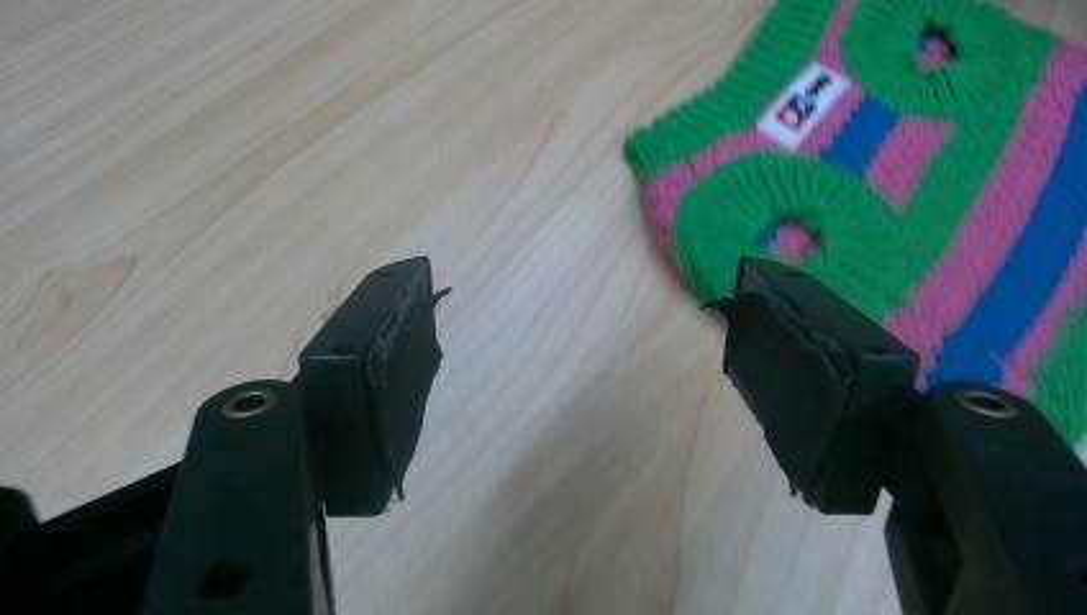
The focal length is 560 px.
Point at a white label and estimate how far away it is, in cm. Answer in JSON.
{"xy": [816, 88], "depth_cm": 18.7}
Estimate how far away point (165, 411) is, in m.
0.15
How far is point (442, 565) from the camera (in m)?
0.13
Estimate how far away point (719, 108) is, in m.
0.19
